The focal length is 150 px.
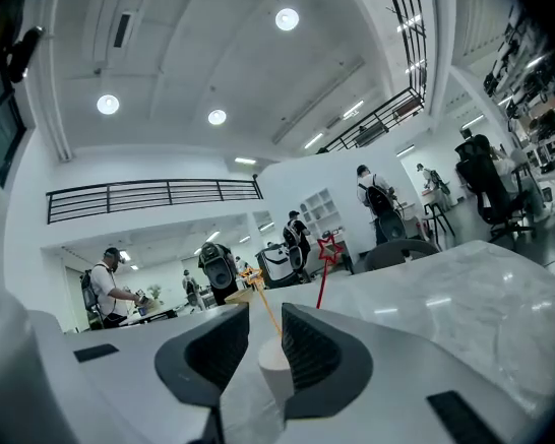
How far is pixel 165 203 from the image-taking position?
321.4cm

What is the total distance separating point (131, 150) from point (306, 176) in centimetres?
503.0

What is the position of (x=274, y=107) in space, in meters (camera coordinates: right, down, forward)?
(-0.015, -3.919, 4.578)

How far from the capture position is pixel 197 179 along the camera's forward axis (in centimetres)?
401.3

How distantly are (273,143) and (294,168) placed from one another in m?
2.87

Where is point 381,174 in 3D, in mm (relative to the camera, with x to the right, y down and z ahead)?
(2252, -1032, 2956)

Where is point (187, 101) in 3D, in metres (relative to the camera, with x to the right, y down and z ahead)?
(-2.447, -3.478, 3.273)

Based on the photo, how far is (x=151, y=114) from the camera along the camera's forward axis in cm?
302.9

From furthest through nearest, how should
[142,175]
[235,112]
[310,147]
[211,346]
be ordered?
[310,147] → [235,112] → [142,175] → [211,346]

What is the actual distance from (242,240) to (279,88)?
5.02 metres

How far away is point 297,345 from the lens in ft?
0.24

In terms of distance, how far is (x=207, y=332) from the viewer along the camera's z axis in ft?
0.20

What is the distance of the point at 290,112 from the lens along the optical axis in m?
4.95

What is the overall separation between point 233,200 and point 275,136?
3.59m

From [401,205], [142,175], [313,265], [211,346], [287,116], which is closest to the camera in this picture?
[211,346]

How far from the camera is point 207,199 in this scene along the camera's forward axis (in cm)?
400.1

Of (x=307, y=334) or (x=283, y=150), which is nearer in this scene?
(x=307, y=334)

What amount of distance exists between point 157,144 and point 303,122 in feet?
17.08

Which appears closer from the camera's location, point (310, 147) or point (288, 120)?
point (288, 120)

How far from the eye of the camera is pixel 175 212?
3.21 meters

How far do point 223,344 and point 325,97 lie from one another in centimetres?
647.1

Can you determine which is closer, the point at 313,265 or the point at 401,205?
the point at 313,265

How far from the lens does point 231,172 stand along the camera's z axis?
16.208 feet
